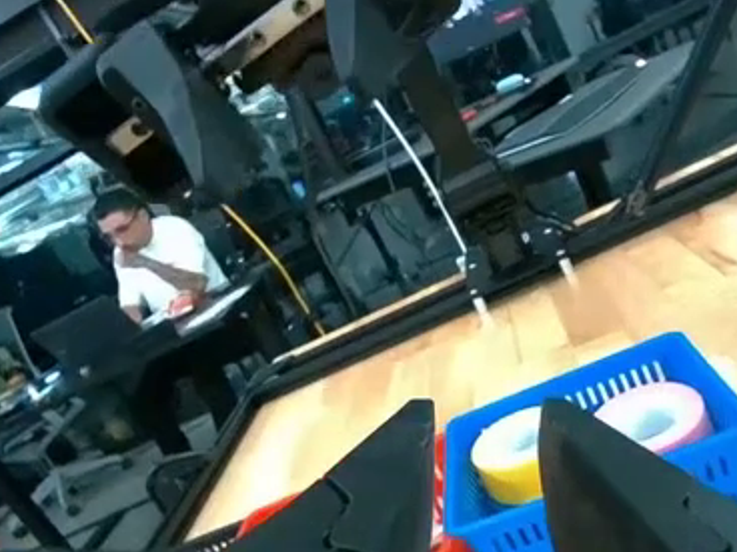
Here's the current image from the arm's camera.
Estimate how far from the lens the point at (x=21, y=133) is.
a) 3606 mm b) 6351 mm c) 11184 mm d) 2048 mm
a
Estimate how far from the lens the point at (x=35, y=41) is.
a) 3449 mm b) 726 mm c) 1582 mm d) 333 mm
a
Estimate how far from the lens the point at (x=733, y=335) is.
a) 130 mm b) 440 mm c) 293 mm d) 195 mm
b
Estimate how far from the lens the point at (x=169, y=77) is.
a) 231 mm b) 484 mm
a
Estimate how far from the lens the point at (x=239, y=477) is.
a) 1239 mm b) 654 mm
b
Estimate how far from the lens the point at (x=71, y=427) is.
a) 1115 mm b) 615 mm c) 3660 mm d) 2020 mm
c
